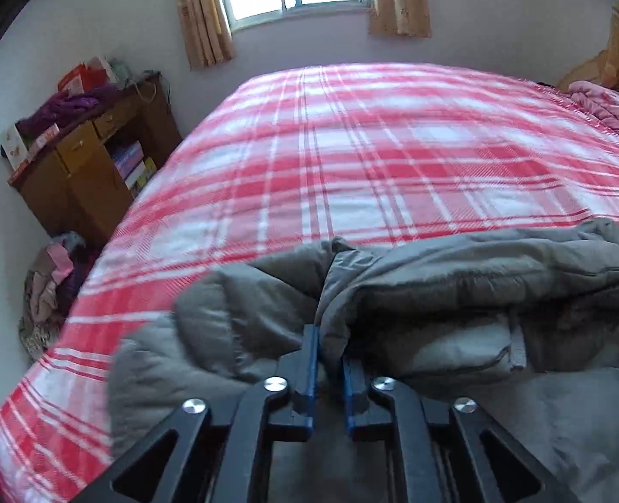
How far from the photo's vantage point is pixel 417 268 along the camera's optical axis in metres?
0.105

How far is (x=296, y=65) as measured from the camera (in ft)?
4.589

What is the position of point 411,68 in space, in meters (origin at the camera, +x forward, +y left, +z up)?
(0.663, -0.317, 0.598)

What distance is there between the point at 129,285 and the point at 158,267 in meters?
0.039

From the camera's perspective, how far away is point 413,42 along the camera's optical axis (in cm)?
120.1

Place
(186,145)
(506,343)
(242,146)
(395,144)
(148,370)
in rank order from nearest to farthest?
(506,343) < (148,370) < (395,144) < (242,146) < (186,145)

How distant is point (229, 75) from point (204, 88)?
20.1 cm

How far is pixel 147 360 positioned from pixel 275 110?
470mm

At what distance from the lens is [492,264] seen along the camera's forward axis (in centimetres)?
10.0

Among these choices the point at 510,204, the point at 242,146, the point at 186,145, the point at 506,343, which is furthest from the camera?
the point at 186,145

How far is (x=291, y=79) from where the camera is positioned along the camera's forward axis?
681mm

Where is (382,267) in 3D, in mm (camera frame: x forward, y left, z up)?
(109, -31, -6)

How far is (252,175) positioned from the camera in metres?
0.288

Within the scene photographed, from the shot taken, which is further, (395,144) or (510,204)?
(395,144)

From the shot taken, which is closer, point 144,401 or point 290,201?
point 144,401

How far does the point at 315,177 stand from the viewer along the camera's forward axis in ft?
0.859

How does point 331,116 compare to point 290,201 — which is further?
point 331,116

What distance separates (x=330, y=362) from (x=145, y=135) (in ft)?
6.005

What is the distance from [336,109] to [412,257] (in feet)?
1.259

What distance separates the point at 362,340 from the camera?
4.12 inches

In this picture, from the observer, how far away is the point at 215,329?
0.136 meters

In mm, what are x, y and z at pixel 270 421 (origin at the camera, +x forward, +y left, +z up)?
(62, 12, -47)

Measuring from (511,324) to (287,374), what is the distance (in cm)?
10.8
